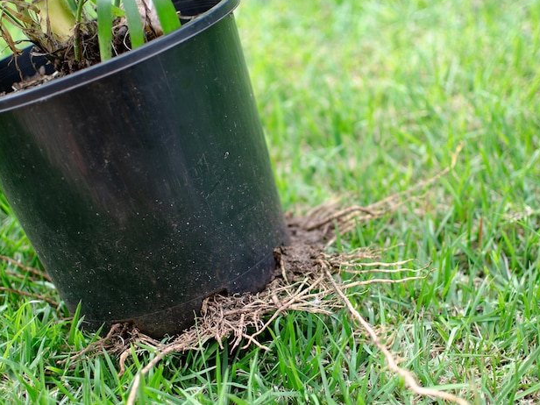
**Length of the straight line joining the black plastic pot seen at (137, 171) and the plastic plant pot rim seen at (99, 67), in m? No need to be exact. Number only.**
0.09

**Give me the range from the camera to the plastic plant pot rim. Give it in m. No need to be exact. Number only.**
0.60

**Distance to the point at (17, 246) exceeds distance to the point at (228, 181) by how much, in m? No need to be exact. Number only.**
0.18

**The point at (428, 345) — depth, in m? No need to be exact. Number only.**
0.70

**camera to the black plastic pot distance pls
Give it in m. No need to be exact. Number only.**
0.63

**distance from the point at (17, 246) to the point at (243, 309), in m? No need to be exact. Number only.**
0.30

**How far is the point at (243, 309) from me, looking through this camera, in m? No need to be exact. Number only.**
0.69

